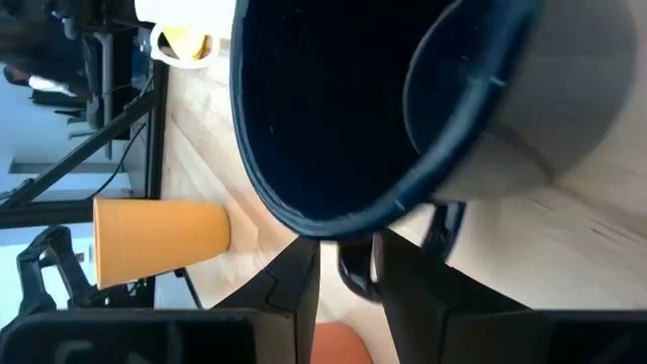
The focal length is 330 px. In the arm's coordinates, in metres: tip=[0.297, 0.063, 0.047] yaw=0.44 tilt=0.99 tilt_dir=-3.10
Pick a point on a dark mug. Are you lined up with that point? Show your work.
Dark mug: at (414, 101)
Going straight down, the gripper lands at: (447, 225)
Offset right in the picture ≈ -0.008 m
Offset up in the picture ≈ 0.053 m
Picture right, in the arm's axes = (cos(yaw), sin(yaw)) = (cos(0.44), sin(0.44)) = (0.905, 0.426)
Picture up, in the arm's axes = (-sin(yaw), cos(yaw)) = (-0.426, 0.905)
Move = offset right × picture right + offset up × picture up = -0.008 × (0.905, 0.426) + 0.053 × (-0.426, 0.905) = (-0.030, 0.045) m
New position = tip + move = (0.297, 0.063) + (-0.030, 0.045) = (0.267, 0.108) m
Distance to move = √((-0.030)² + 0.045²) = 0.054 m
Lined up (within 0.02 m)? 0.054 ≥ 0.02, so no
